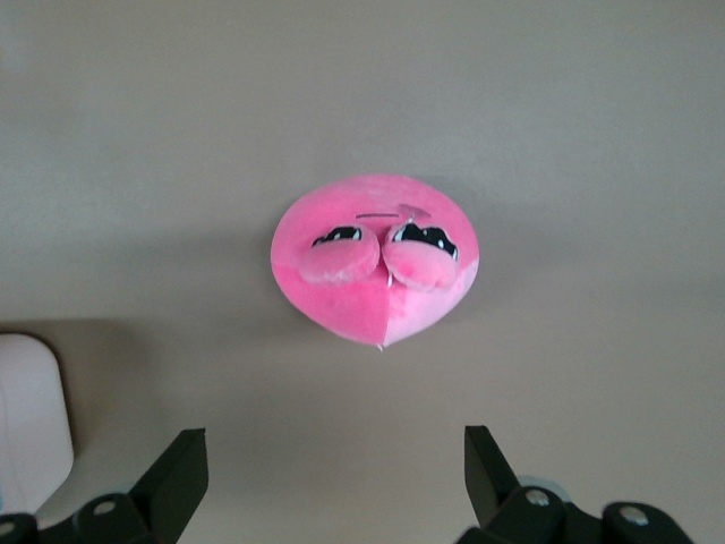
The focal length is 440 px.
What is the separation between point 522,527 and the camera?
0.306 ft

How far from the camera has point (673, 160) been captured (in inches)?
17.73

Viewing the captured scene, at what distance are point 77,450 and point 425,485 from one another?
42.9 centimetres

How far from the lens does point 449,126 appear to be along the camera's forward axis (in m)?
0.453

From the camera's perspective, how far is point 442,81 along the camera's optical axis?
0.445 metres

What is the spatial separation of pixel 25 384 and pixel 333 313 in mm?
341

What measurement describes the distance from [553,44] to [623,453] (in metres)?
0.463

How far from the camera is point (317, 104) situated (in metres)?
0.453

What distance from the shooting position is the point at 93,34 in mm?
448

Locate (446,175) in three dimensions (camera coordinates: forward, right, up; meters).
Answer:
(0.461, 0.086, 0.104)

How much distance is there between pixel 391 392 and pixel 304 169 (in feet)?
0.885

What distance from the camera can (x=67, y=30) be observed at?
448 millimetres

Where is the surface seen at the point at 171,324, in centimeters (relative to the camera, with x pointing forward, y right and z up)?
(50.3, -22.3, -5.9)

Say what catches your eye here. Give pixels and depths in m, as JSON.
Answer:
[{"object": "toy", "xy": [376, 257], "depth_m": 0.300}, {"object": "box", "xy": [28, 418], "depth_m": 0.443}]

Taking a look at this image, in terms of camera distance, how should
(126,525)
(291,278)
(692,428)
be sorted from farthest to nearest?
(692,428) → (291,278) → (126,525)

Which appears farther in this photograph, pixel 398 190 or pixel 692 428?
pixel 692 428

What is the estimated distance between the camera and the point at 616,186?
0.457 meters

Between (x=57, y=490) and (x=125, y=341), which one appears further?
(x=57, y=490)
